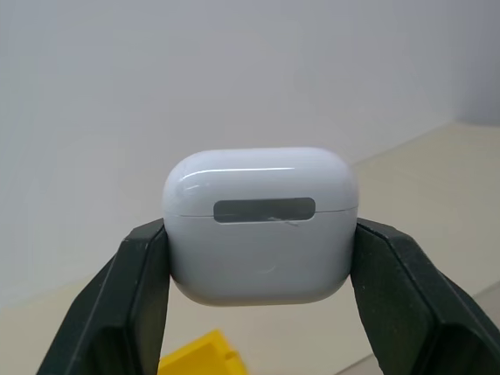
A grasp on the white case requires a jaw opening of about 48 mm.
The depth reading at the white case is 84 mm.
